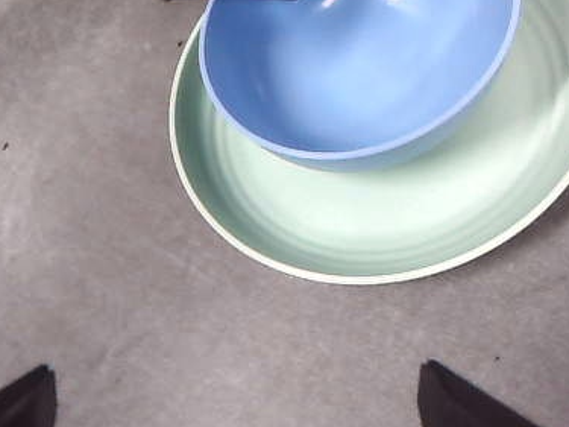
viewer distance to the blue bowl seen at (361,28)	354 mm
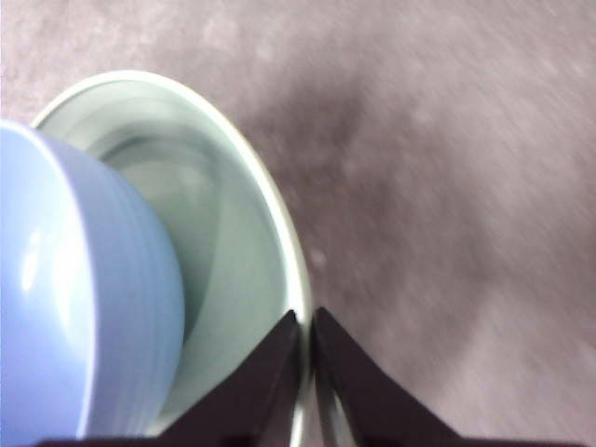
viewer distance to pixel (63,140)	203 mm
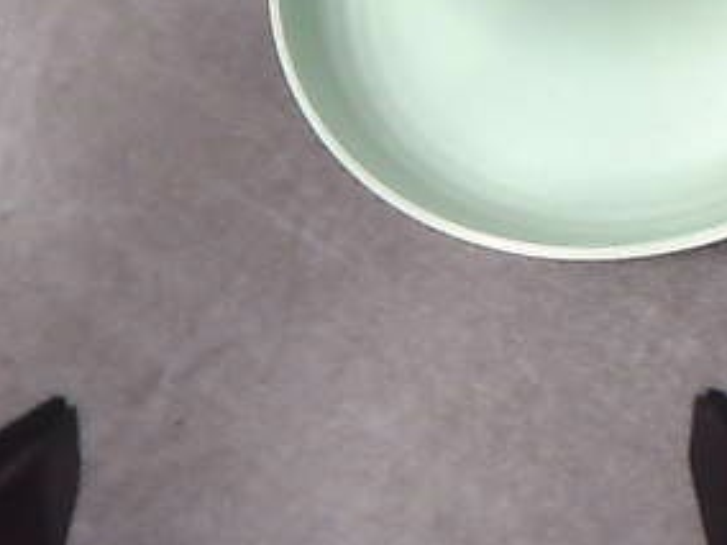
viewer distance to pixel (203,308)	346 mm
